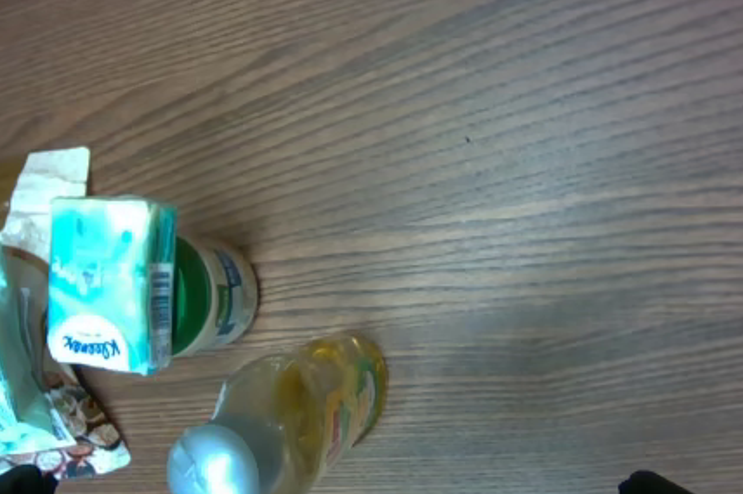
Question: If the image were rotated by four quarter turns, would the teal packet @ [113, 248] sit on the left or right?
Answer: left

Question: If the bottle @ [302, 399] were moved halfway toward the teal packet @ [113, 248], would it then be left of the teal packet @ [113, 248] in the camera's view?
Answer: no

